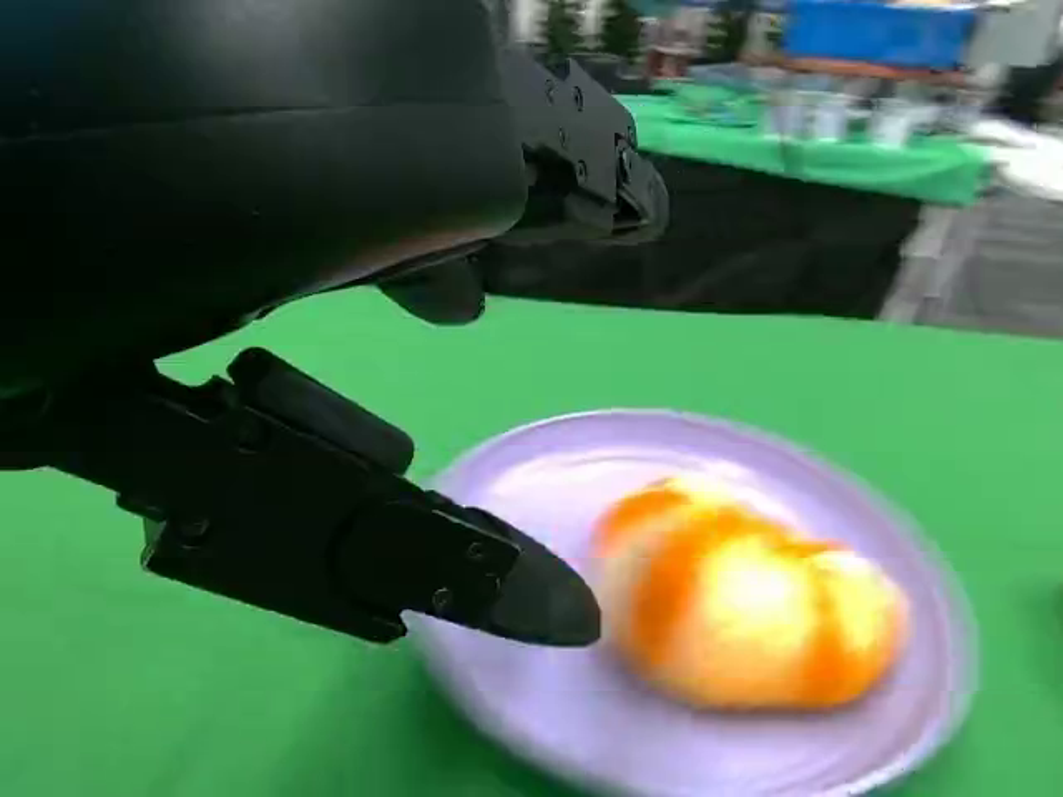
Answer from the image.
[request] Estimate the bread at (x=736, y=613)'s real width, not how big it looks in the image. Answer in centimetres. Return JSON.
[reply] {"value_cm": 6.8}
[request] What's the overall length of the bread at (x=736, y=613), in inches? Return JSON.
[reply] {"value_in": 3.9}
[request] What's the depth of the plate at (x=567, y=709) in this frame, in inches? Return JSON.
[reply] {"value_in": 8.0}
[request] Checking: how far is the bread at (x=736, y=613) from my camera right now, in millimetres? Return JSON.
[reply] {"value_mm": 197}
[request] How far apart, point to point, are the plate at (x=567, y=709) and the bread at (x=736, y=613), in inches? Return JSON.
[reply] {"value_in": 2.4}
